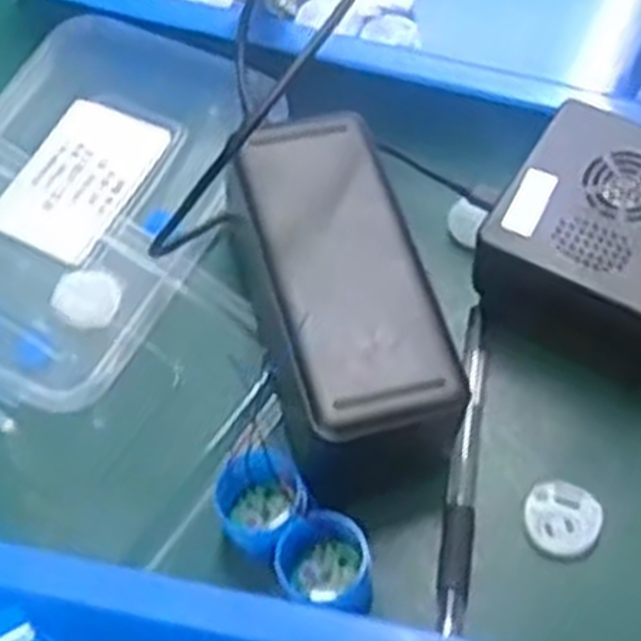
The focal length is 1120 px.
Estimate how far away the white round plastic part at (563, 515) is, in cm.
38.4
